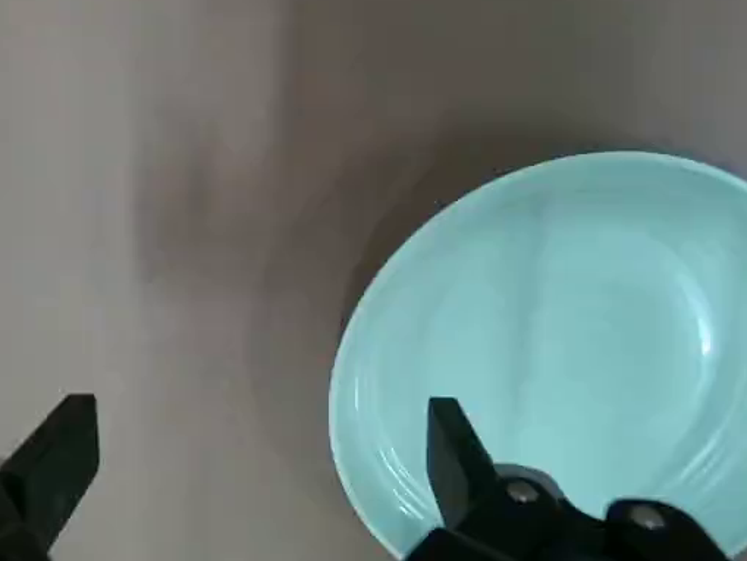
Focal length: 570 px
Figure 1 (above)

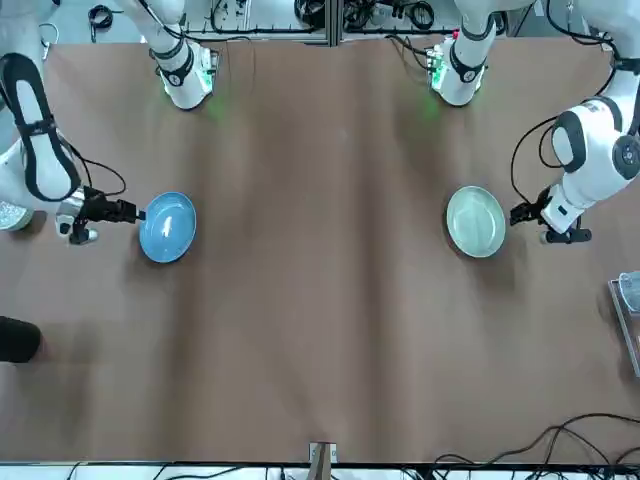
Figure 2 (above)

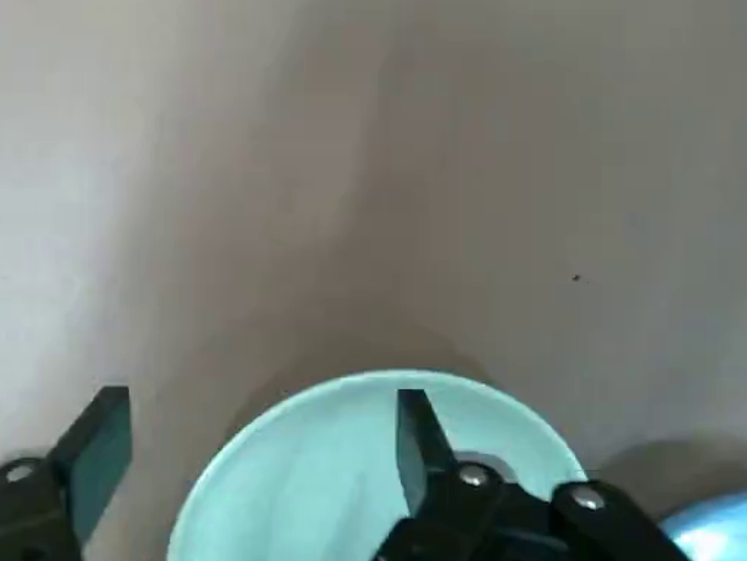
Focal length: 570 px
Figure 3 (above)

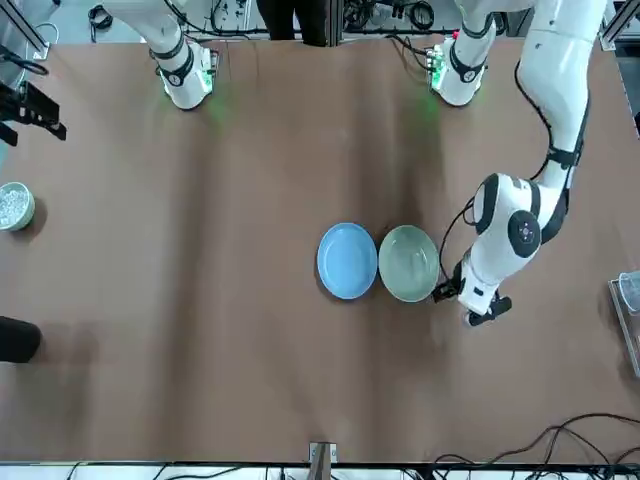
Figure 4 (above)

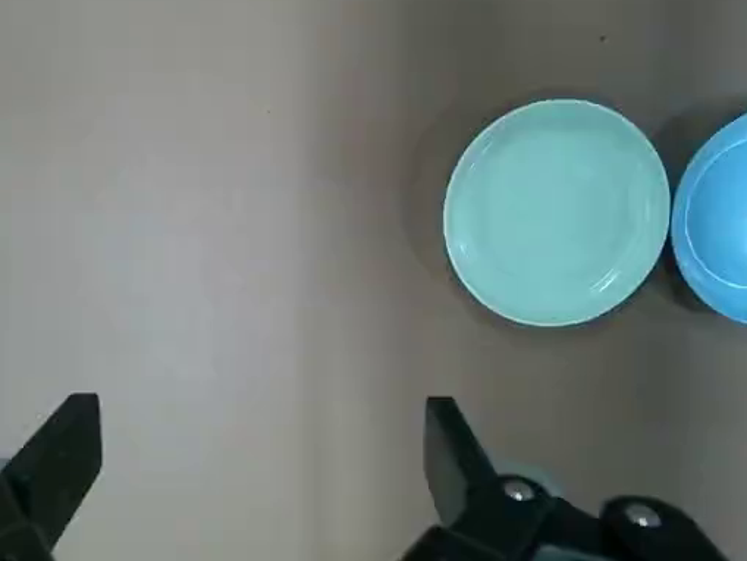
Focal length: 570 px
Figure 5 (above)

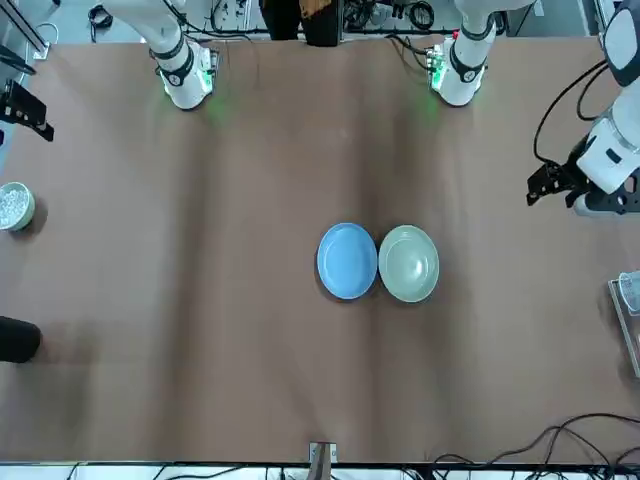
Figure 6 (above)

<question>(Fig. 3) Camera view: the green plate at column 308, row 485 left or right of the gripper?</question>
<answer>In the photo, the green plate at column 308, row 485 is found to the right of the gripper.</answer>
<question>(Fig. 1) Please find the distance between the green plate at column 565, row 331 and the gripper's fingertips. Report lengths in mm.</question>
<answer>The gap between the jaw tips and the green plate at column 565, row 331 is about 143 millimetres.</answer>
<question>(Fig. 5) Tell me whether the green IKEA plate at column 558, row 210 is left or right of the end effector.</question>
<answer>Measured against the claw, the green IKEA plate at column 558, row 210 lies right.</answer>
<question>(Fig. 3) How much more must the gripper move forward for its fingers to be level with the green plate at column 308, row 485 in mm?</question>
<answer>The green plate at column 308, row 485 lies ahead of the gripper tips, along the gripper axis, by 107 millimetres.</answer>
